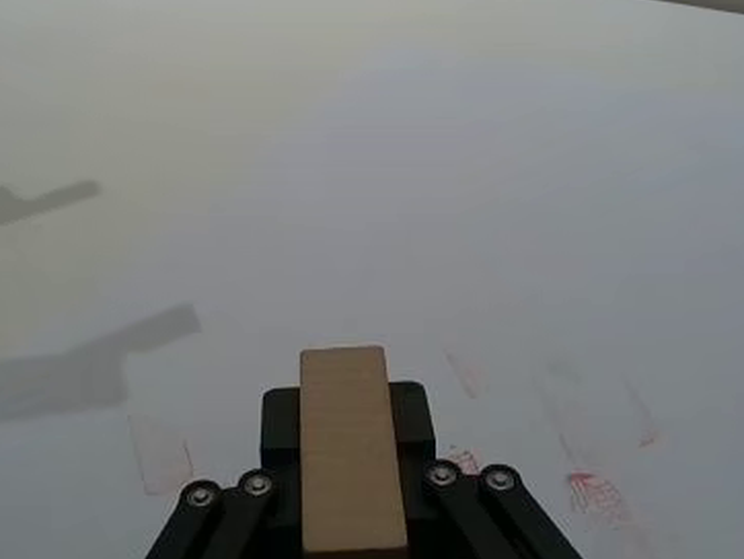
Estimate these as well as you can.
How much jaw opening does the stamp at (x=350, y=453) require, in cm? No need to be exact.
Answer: 2 cm.
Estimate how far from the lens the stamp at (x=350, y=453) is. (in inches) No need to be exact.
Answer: 6 in.
